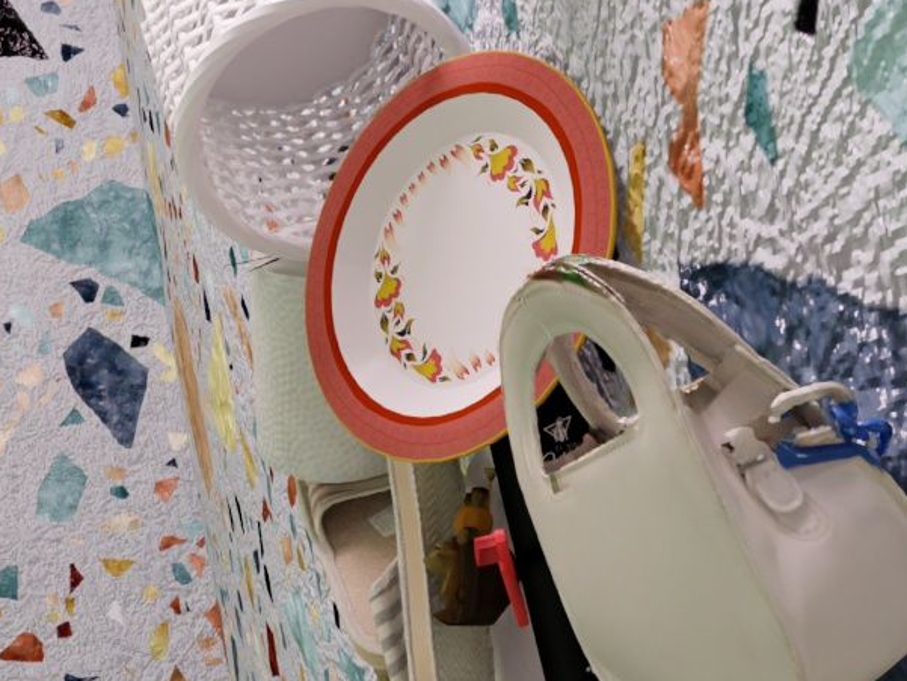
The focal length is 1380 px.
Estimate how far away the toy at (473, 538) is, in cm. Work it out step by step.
Opposite edges: (466, 492), (495, 623)
Actual span: about 8.4 cm
Span in the image = sqrt((495 - 466)^2 + (623 - 492)^2) = 134 px
Distance from the camera = focal length * actual span / span in the image = 1380 * 8.4 / 134 = 86.5 cm
